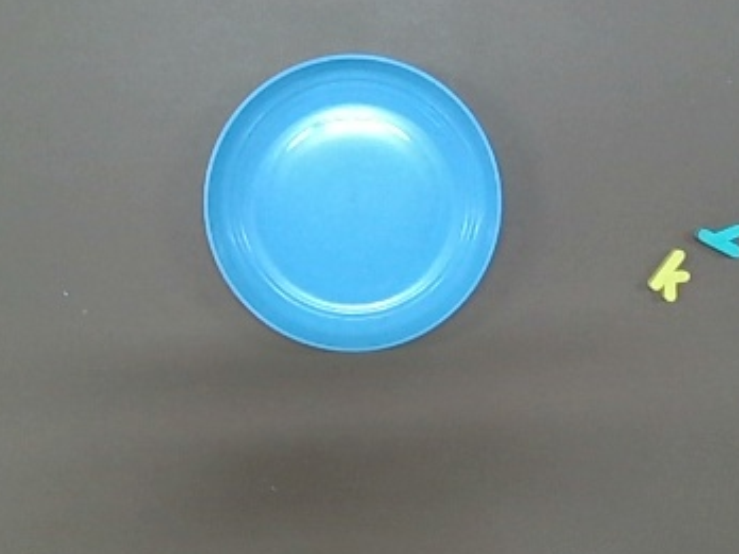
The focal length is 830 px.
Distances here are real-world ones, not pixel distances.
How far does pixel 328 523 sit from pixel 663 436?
0.829 feet

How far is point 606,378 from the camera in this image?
1.944 ft

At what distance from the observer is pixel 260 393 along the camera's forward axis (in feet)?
1.932

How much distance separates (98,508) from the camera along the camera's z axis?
1.963 feet

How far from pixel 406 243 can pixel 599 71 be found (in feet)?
0.582

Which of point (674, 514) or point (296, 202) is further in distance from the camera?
point (674, 514)

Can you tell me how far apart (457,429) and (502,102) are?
0.766 ft

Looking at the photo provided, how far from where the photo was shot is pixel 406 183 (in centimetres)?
56.5

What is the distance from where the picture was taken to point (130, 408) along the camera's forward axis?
1.930ft

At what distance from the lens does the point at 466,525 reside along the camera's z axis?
0.606 m

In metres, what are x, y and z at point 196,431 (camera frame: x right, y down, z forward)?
(-0.125, 0.111, 0.592)

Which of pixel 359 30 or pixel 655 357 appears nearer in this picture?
pixel 359 30

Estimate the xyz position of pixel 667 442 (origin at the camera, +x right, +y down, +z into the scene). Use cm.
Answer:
(21.7, 12.1, 60.0)

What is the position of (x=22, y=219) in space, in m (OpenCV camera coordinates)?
(-0.241, -0.040, 0.568)

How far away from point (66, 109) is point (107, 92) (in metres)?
0.030

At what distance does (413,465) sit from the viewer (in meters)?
0.598

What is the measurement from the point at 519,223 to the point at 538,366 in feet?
0.338

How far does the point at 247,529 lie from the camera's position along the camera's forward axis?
60.3cm

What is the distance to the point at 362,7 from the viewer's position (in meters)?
0.554

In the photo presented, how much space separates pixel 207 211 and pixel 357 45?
0.152 meters

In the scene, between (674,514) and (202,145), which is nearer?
(202,145)
